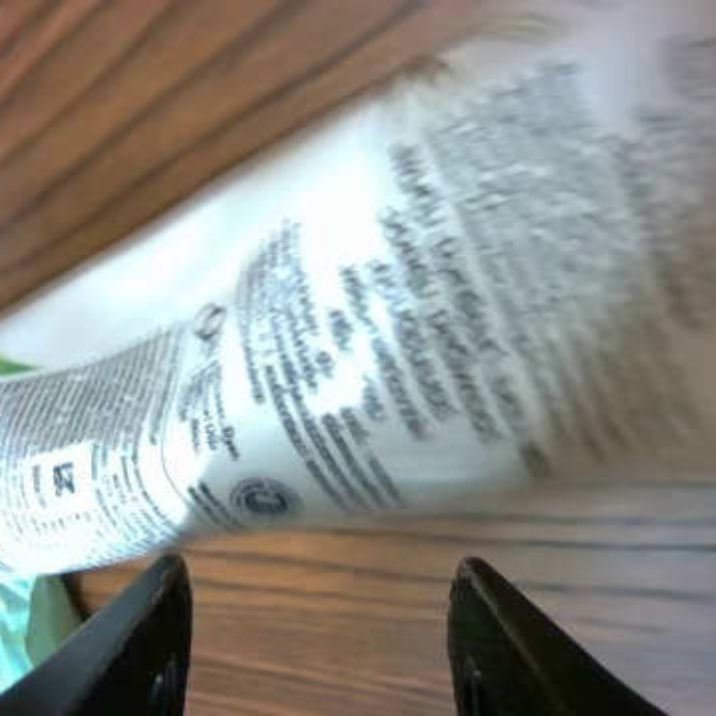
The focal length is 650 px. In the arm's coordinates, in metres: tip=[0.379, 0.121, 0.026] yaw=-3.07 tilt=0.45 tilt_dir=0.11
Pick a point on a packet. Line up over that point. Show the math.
Packet: pixel (585, 267)
Spot straight below the gripper: (395, 466)
Offset right in the picture ≈ 0.029 m
Offset up in the picture ≈ 0.051 m
Picture right, in the arm's axes = (cos(yaw), sin(yaw)) = (cos(-3.07), sin(-3.07)) = (-0.997, -0.072)
Picture up, in the arm's axes = (-sin(yaw), cos(yaw)) = (0.072, -0.997)
Move = offset right × picture right + offset up × picture up = 0.029 × (-0.997, -0.072) + 0.051 × (0.072, -0.997) = (-0.025, -0.053) m
Target = tip + move = (0.379, 0.121) + (-0.025, -0.053) = (0.354, 0.068) m
Distance to move = √((-0.025)² + (-0.053)²) = 0.059 m
Already lined up (within 0.02 m)? 0.059 ≥ 0.02, so no
